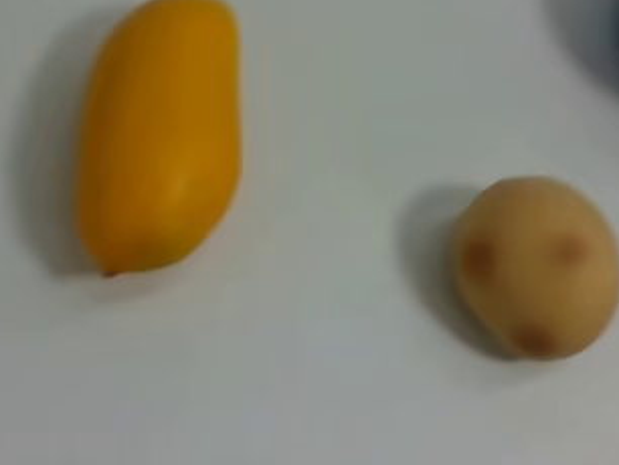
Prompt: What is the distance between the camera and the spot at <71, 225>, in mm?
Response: Looks like 474 mm.

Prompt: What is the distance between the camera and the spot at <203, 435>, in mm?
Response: Looks like 464 mm.

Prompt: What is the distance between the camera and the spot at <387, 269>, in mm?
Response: Looks like 509 mm.

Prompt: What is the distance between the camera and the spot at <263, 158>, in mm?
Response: Looks like 508 mm.

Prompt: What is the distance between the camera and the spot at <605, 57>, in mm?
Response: Looks like 577 mm.

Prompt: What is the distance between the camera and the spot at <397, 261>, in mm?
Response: Looks like 511 mm.

